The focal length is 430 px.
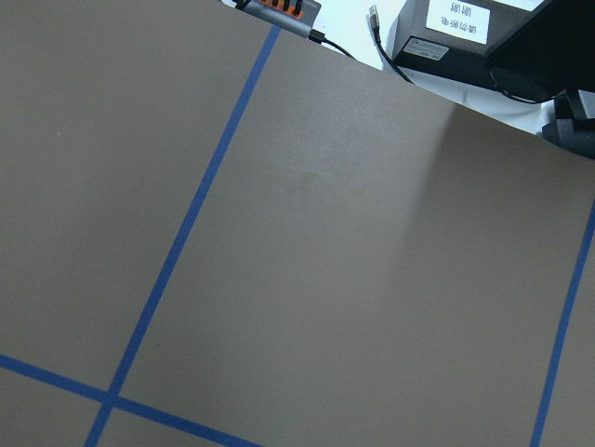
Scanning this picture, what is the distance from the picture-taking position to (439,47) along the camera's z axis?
1.740 ft

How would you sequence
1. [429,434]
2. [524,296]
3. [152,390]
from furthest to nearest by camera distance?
[524,296]
[429,434]
[152,390]

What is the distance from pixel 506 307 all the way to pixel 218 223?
30.8 cm

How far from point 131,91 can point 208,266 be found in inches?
7.47

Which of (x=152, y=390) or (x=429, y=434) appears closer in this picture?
(x=152, y=390)

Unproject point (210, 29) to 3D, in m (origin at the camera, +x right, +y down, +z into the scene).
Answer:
(-0.092, -0.200, 0.447)

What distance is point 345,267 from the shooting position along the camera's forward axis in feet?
1.405

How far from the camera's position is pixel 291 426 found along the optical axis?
39.8cm

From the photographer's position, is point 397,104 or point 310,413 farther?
point 397,104

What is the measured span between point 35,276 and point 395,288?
338 mm

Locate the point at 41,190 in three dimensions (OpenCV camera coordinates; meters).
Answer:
(-0.239, -0.029, 0.399)

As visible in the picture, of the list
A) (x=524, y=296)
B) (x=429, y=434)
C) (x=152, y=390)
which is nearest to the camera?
(x=152, y=390)

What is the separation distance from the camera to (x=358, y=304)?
0.424 metres

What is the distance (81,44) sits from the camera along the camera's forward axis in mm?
426

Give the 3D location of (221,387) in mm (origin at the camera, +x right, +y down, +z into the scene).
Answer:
(-71, 152, 394)

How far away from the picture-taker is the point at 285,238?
42.5 cm

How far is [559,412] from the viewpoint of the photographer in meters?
0.436

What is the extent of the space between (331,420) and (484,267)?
0.719ft

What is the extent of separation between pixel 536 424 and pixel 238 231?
35.6 centimetres

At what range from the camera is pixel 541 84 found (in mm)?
559

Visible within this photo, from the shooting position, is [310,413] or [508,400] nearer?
[310,413]

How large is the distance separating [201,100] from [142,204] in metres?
0.120

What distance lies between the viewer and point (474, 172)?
1.523 ft
